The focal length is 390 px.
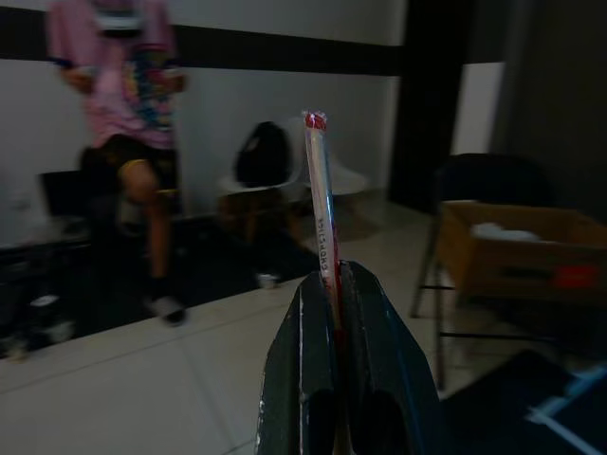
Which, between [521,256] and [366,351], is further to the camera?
[521,256]

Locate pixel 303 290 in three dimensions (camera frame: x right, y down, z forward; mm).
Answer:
(0, 16, 91)

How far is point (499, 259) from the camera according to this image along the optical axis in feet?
3.265

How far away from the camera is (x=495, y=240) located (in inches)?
38.63

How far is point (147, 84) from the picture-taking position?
1470 mm

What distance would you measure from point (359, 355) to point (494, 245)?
1031 mm

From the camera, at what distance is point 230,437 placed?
1.065 m

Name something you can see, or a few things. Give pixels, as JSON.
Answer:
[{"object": "long thin white-and-red wrapped stick", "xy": [322, 208]}, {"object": "pink shirt", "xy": [119, 86]}]

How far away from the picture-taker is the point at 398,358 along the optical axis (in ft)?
0.227

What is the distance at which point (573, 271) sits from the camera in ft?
3.240

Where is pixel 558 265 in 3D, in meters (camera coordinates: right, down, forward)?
(0.648, 0.114, 0.985)

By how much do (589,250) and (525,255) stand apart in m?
0.148

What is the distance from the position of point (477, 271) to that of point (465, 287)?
56 mm

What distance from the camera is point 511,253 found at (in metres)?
0.985

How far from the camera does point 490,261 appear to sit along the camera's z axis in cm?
100.0

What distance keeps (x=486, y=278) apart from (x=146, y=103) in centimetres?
132.1
